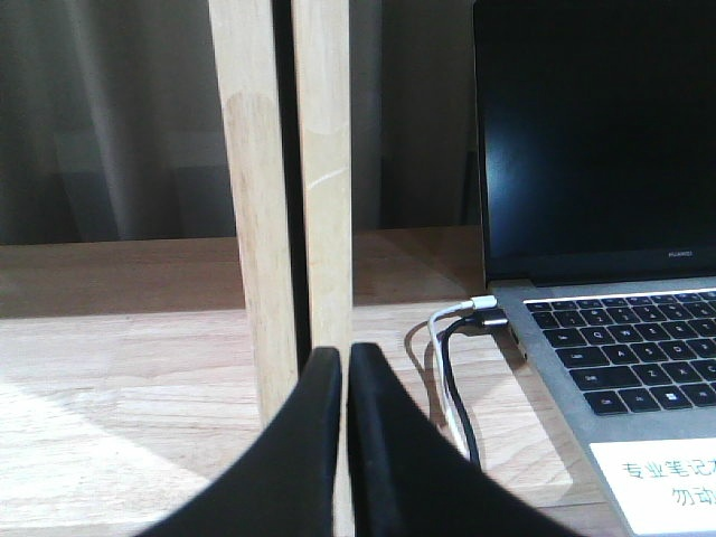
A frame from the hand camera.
What move in the plane perpendicular to the gripper's axis makes the tool tip face the white label at x=662, y=480 head-on, in mm? Right 155 mm / down 132 mm.
Robot, how far are your fingertips from the laptop at x=597, y=88, in mm? 379 mm.
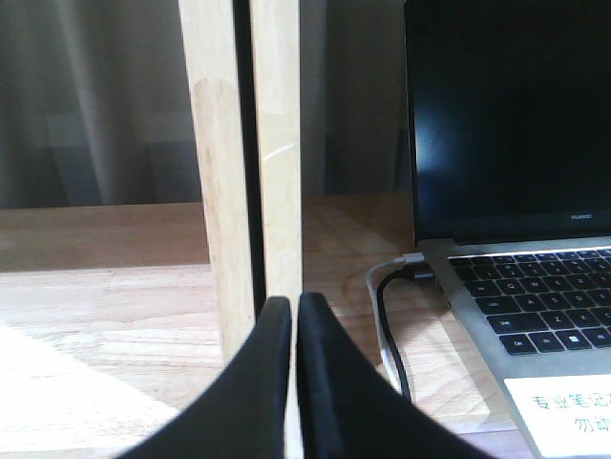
What move in the plane perpendicular to the gripper's axis makes the tool tip face the laptop at x=510, y=76 head-on, in mm? Right 193 mm / up 29 mm.
Robot, how far are your fingertips from the white label at x=565, y=410, in mm? 228 mm.
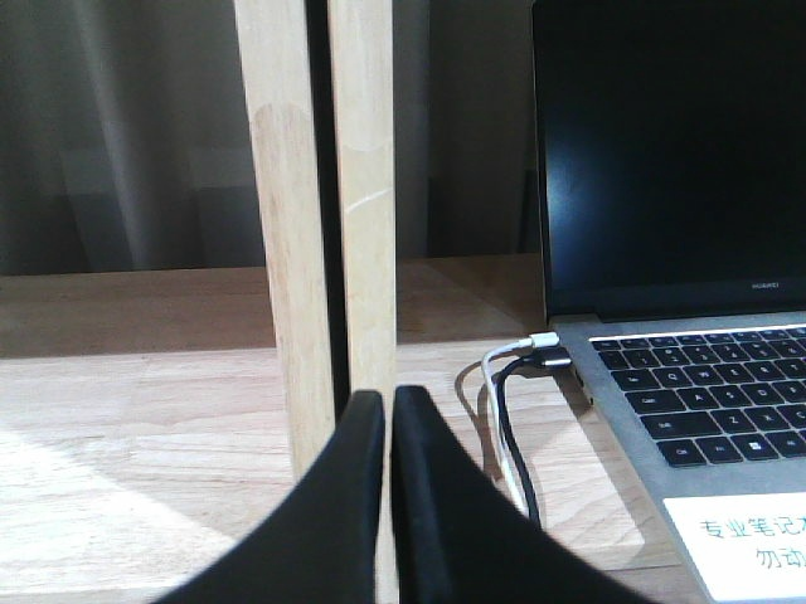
What move in the plane perpendicular to the gripper's axis makes the tool tip face the white label at x=746, y=540 head-on, in mm? Right 155 mm / down 132 mm.
Robot, how far are your fingertips from the laptop at x=673, y=100, in mm? 379 mm.
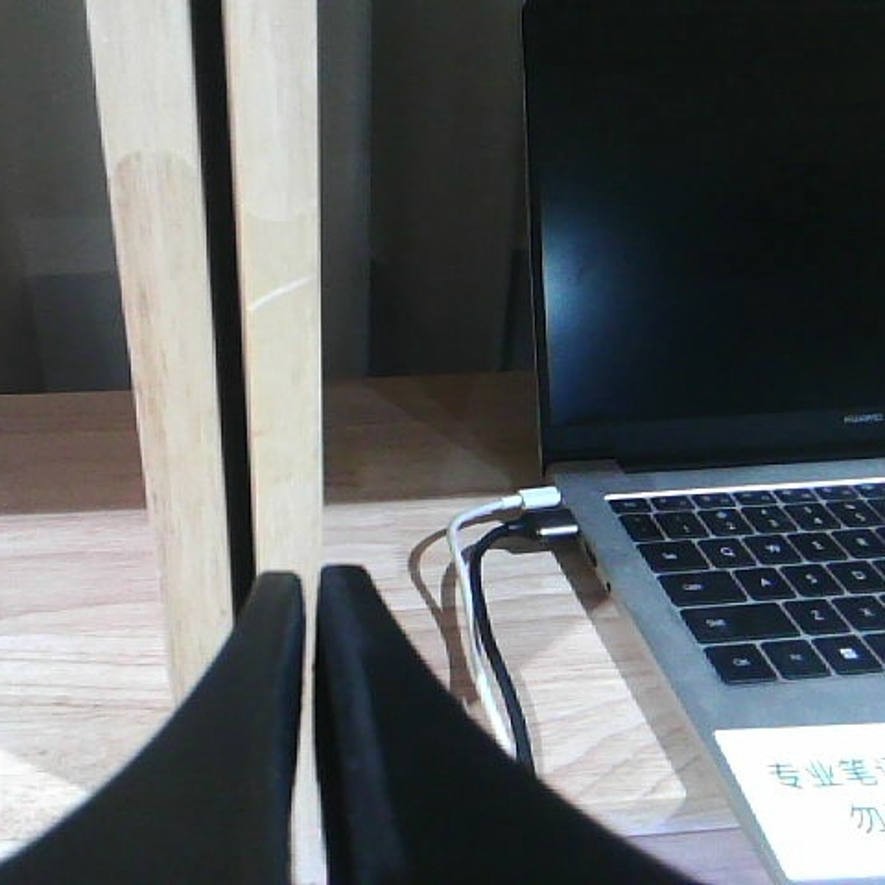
What move in the plane perpendicular to the gripper's axis makes the tool tip face the laptop at x=727, y=146 head-on, in mm? Right 194 mm / up 28 mm.
Robot, how far are your fingertips from the white label at x=834, y=791, in mm? 229 mm.
